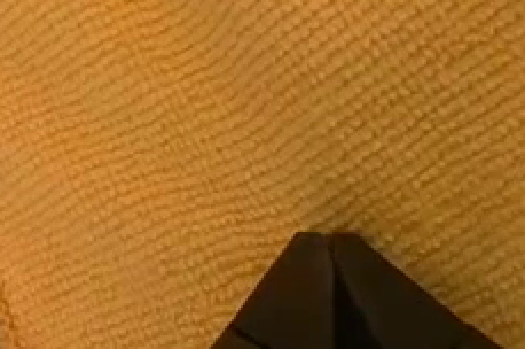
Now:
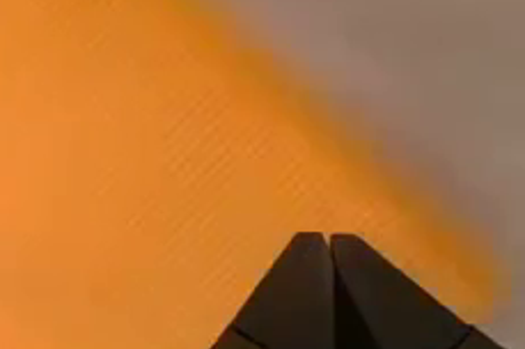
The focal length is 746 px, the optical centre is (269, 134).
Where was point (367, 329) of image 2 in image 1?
on the gripper
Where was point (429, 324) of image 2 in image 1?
on the gripper
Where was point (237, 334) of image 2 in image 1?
on the gripper
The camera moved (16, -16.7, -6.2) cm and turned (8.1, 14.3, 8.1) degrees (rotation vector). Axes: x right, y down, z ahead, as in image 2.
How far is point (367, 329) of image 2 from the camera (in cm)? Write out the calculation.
In image 1: it moves with the camera, so can't triangulate
Estimated depth ≈ 7.7 cm
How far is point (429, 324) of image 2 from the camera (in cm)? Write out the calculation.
In image 1: it moves with the camera, so can't triangulate
Estimated depth ≈ 7.6 cm
